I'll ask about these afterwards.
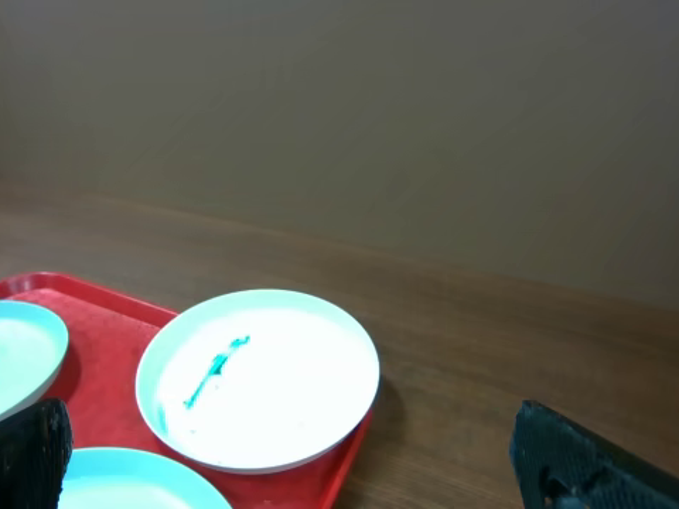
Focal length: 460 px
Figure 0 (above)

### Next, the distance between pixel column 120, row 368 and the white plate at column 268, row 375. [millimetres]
127mm

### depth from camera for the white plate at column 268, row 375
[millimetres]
371mm

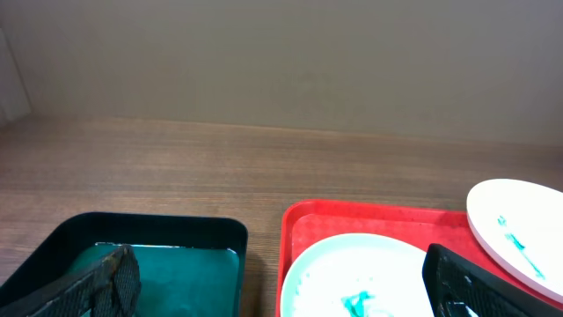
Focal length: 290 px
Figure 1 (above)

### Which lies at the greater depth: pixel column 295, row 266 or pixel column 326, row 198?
pixel column 326, row 198

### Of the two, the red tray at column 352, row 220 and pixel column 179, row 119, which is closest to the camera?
the red tray at column 352, row 220

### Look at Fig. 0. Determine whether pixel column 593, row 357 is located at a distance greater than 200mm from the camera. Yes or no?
yes

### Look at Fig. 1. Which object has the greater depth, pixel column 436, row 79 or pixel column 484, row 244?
pixel column 436, row 79

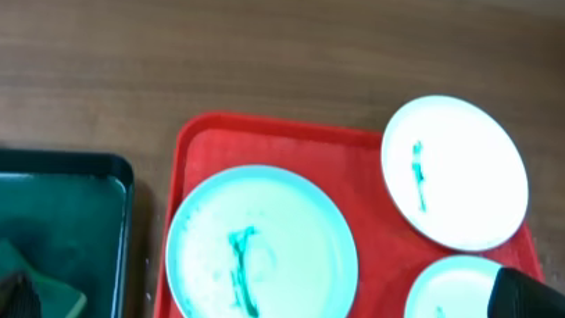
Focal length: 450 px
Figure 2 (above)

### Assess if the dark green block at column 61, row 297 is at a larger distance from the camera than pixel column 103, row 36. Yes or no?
no

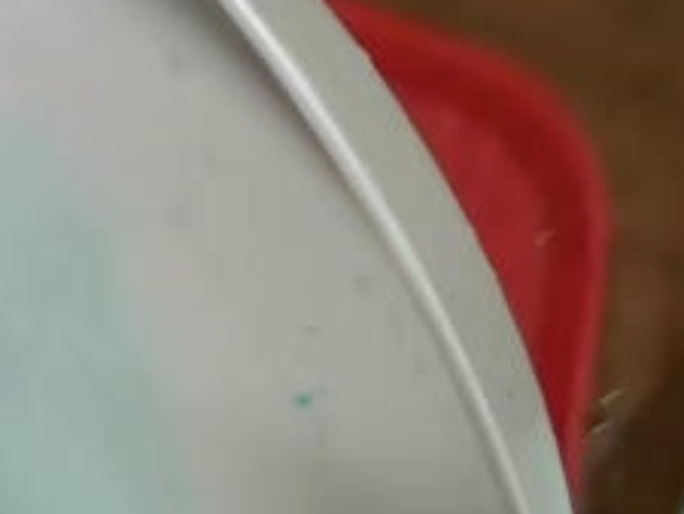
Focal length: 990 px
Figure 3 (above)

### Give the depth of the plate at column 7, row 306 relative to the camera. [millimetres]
135mm

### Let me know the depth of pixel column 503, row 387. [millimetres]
85mm

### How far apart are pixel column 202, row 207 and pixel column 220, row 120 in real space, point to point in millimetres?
11mm

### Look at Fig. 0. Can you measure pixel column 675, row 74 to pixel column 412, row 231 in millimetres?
311mm

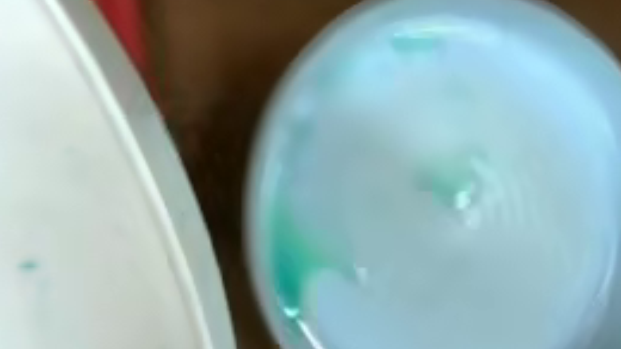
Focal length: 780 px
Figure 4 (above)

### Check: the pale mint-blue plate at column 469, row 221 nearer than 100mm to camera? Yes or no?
no

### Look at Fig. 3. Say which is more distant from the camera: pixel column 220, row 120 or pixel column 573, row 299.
pixel column 573, row 299

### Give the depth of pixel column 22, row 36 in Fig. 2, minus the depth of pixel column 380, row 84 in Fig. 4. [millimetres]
180mm

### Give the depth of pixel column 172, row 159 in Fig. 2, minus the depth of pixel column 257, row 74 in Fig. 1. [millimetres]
-93mm

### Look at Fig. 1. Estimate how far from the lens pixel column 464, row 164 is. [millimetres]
535mm

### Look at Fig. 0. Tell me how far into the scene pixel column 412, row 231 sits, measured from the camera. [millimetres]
629mm

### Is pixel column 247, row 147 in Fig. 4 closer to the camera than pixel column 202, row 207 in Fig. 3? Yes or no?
no

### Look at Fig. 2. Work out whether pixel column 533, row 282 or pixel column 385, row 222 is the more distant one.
pixel column 385, row 222

